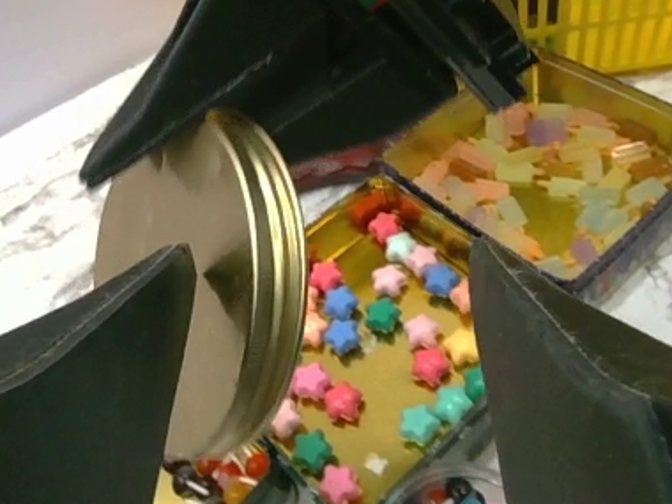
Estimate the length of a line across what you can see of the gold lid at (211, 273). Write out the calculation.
Physical size ≈ 7.0 cm
Opposite edges: (161, 151), (270, 416)
Apparent size = √((270 - 161)² + (416 - 151)²) = 287 px
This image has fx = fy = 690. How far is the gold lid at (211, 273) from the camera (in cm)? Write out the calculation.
Distance = focal length × physical size / apparent size = 690 × 7.0 / 287 = 16.8 cm
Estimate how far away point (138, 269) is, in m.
0.124
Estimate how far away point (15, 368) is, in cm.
8.1
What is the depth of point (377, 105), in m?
0.160
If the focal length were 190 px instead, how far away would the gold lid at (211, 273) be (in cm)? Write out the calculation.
Distance = focal length × physical size / apparent size = 190 × 7.0 / 287 = 4.6 cm
